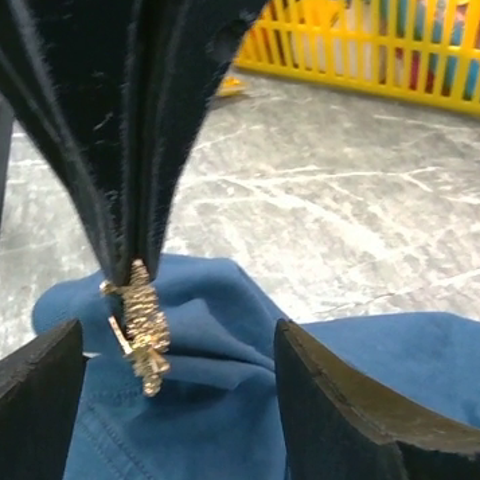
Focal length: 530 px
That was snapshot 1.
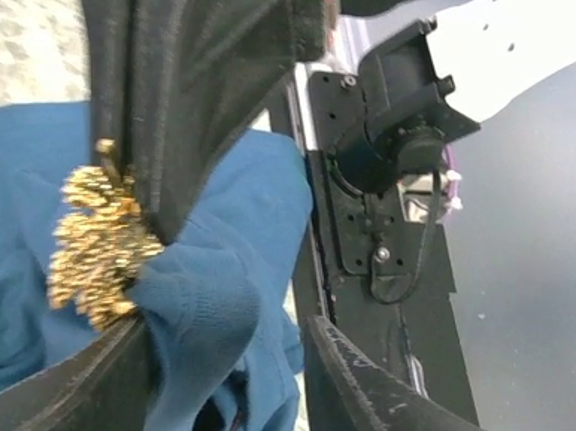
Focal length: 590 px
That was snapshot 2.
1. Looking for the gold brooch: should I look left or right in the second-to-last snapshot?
Left
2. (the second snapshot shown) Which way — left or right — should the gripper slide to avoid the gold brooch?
Right
